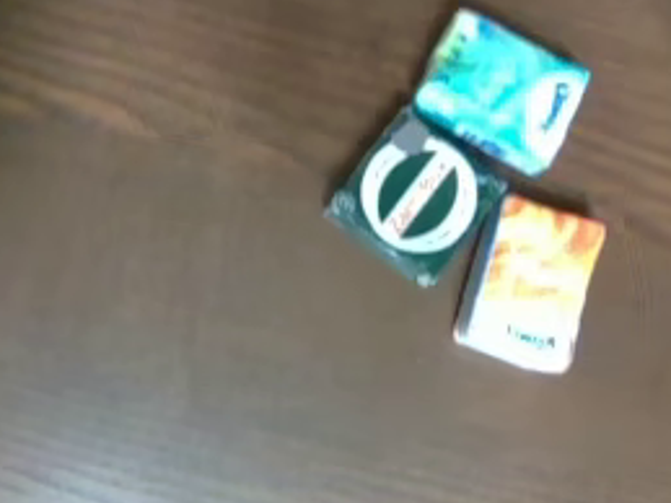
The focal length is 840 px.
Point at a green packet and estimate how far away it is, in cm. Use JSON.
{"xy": [415, 195], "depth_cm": 40.0}
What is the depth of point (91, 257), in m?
0.412
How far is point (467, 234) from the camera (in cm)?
40.8
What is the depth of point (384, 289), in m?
0.422
